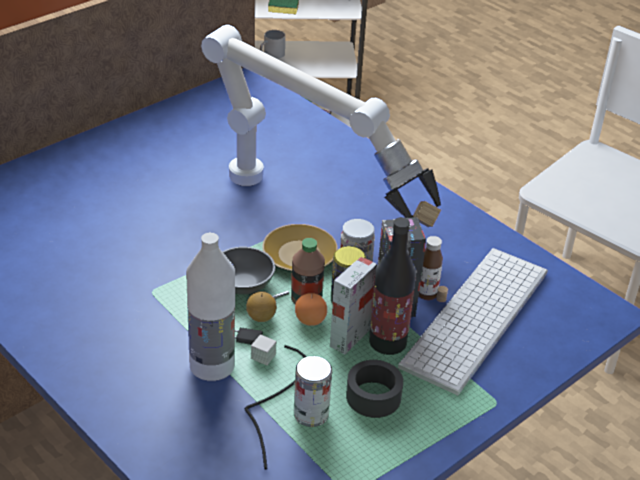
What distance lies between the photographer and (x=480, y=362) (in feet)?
7.20

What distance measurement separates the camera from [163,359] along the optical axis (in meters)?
2.18

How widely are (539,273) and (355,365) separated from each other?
1.711ft

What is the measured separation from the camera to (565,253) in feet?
12.35

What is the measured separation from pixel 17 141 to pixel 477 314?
3.805ft

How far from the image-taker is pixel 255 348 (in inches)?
85.09

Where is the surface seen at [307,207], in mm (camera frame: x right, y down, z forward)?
(-29, -74, 2580)

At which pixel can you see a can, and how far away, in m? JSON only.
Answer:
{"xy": [312, 391], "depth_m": 1.994}

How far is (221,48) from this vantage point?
244.4 cm

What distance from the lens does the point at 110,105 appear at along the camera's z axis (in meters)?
2.80

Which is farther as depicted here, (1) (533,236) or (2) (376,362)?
(1) (533,236)

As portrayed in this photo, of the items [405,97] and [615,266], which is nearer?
[615,266]

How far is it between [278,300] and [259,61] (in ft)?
1.72

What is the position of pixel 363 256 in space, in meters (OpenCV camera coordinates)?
(0.087, 0.033, 2.255)

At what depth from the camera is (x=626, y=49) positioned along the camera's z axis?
327.0cm

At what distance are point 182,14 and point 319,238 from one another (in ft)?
2.42

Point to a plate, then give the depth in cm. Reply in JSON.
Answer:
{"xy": [290, 242], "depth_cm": 246.8}

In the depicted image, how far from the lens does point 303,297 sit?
7.377 feet

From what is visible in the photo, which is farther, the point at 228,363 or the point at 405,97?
the point at 405,97
